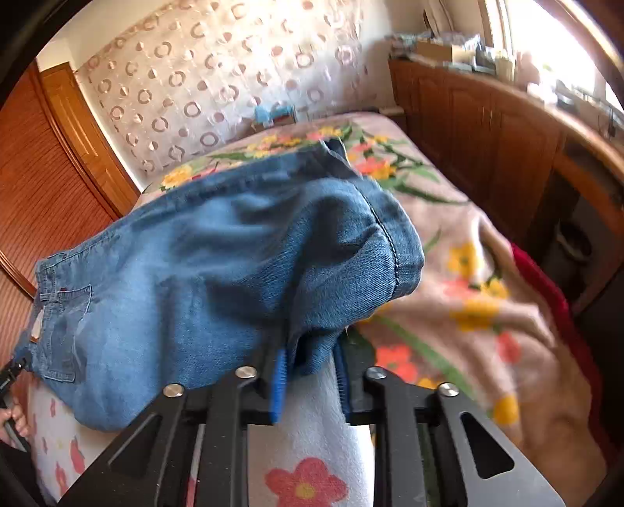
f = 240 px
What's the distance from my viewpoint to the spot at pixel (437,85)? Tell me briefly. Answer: Looks like 89.7 cm.
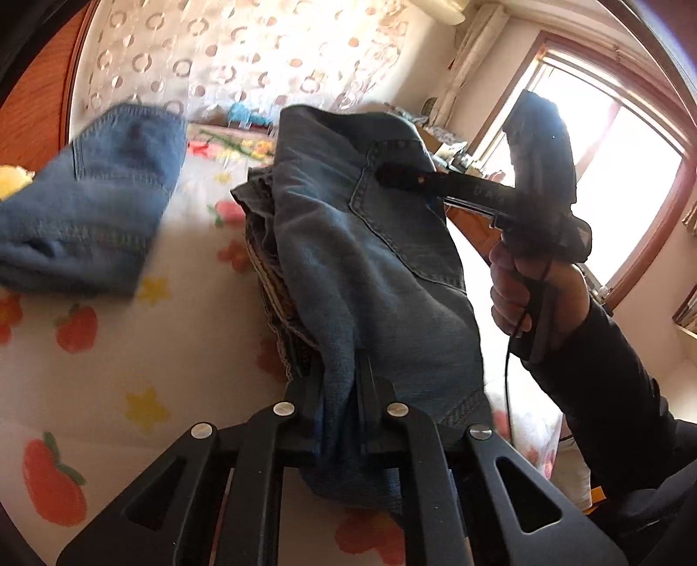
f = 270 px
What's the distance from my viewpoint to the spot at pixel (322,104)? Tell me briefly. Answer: Looks like 163.1 cm.
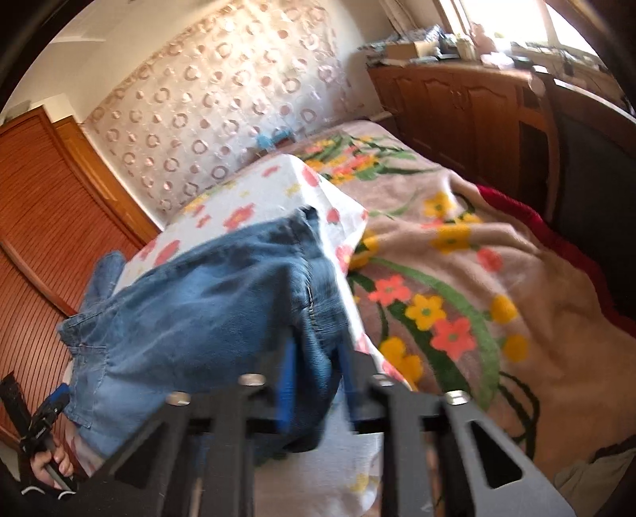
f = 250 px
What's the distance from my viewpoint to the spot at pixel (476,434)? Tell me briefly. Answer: Looks like 4.8 cm.
